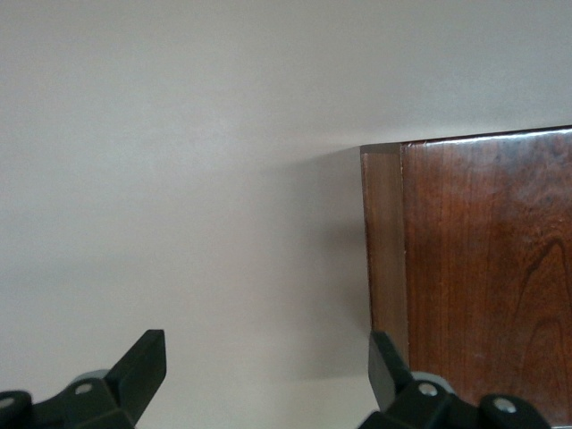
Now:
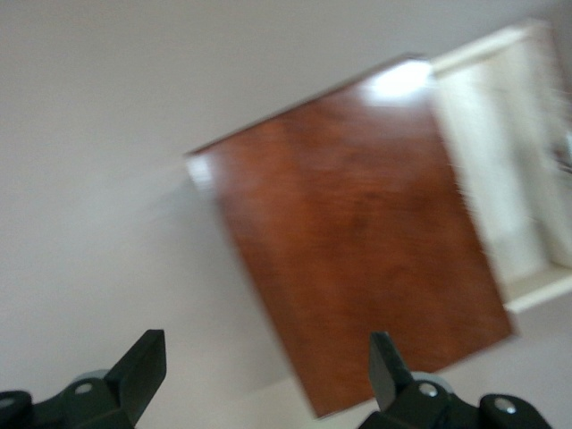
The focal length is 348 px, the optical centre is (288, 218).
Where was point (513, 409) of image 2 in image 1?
on the gripper
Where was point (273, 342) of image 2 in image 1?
[340, 338]
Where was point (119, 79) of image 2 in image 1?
[291, 32]
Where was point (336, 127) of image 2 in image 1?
[556, 167]
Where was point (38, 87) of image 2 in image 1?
[208, 13]
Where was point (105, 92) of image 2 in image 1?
[272, 41]
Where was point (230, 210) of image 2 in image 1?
[419, 212]
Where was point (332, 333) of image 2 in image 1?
[463, 360]
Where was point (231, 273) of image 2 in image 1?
[326, 259]
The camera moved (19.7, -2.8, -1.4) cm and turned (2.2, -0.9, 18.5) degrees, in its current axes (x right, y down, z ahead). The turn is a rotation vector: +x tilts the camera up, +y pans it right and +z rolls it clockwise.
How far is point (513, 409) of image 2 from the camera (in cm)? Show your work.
Same point in image 1: it moves with the camera, so can't triangulate
Depth by eye ≈ 9.3 cm
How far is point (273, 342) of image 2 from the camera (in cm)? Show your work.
Same point in image 1: (340, 338)
Lens distortion: small
Without the rotation = (340, 338) rotated by (-2.2, 0.9, -18.5) degrees = (384, 329)
Parallax in x = 384 - 273 = 111 px
Pixels from centre = 384 - 288 = 96 px
Depth = (focal length * move right - pixels from centre * move ahead) / parallax = (348 * 19.7 - 96 * (-1.4)) / 111 = (6855.6 - (-134.4)) / 111 = 6990 / 111 = 63.0 cm
